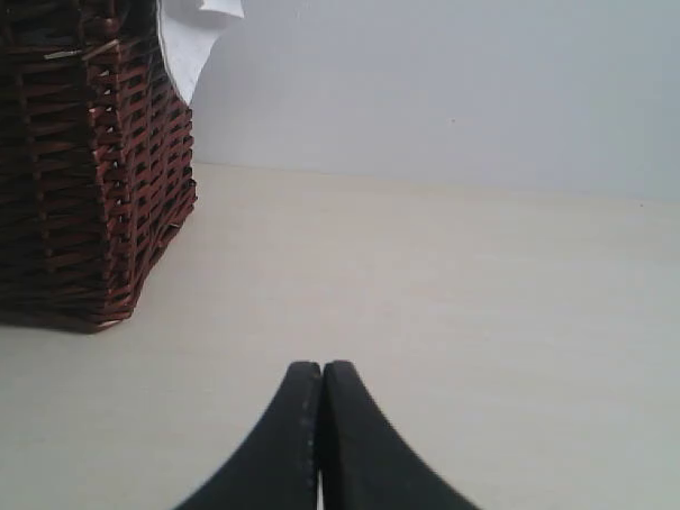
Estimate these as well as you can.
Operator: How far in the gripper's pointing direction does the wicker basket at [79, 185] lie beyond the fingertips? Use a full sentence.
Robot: The approach depth from the fingertips to the wicker basket at [79, 185] is about 10 inches.
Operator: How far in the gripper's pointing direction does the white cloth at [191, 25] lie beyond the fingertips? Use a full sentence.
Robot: The approach depth from the fingertips to the white cloth at [191, 25] is about 13 inches.
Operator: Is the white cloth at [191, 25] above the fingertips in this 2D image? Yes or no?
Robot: Yes.
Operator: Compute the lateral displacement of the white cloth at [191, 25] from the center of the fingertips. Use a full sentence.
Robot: The arm's lateral step to align the jaws with the white cloth at [191, 25] is 3 inches left.
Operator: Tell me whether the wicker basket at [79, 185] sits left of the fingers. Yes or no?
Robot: yes
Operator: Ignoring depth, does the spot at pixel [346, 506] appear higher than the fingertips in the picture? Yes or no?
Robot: No.
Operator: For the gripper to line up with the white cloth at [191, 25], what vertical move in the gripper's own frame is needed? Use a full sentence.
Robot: To line the gripper up with the white cloth at [191, 25] in its own frame, it must move 3 inches up.
